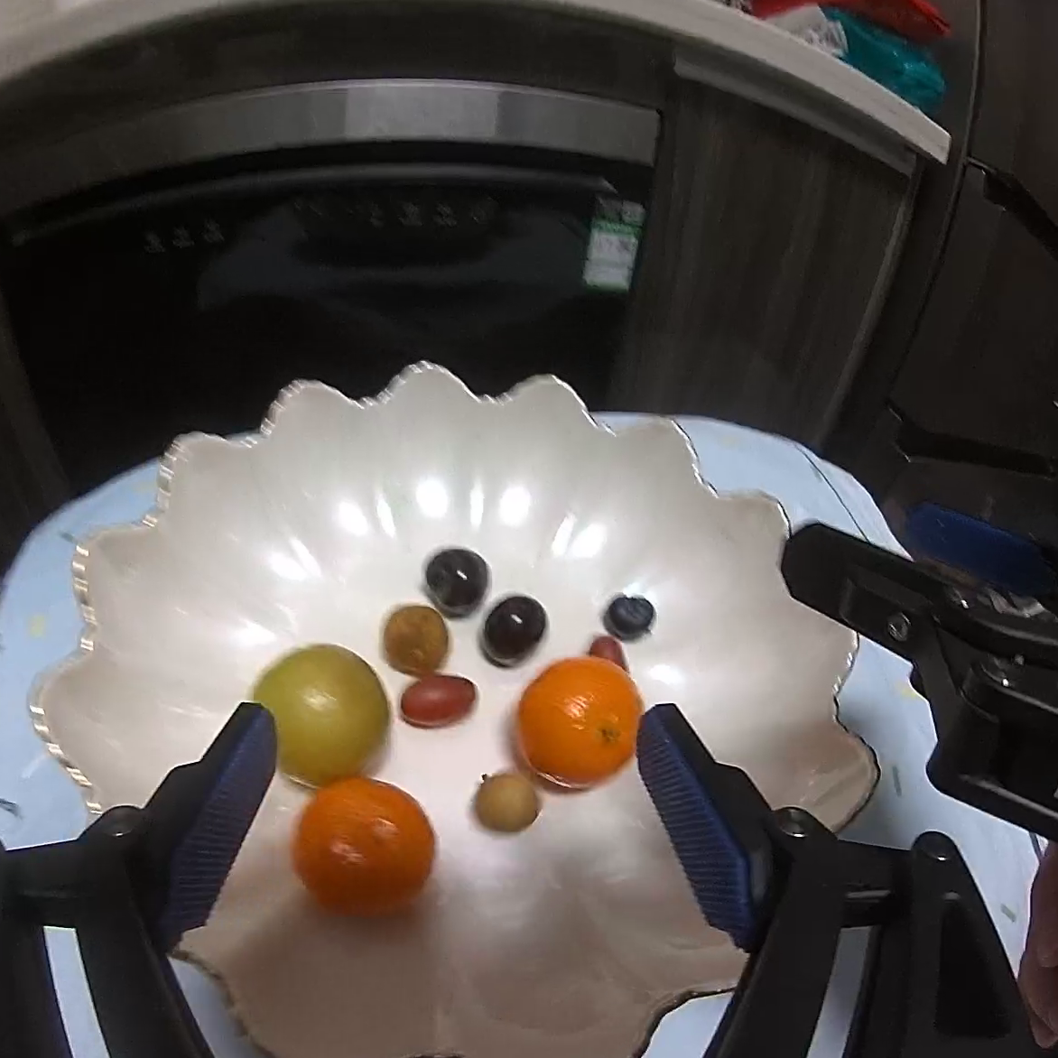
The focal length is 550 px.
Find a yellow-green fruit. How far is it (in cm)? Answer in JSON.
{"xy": [325, 697], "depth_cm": 16.1}
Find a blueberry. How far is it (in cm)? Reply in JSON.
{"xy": [455, 579], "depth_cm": 22.6}
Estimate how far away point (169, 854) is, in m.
0.064
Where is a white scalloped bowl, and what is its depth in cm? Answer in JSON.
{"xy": [541, 958], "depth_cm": 13.7}
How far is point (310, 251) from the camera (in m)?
0.383
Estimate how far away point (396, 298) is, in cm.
42.7
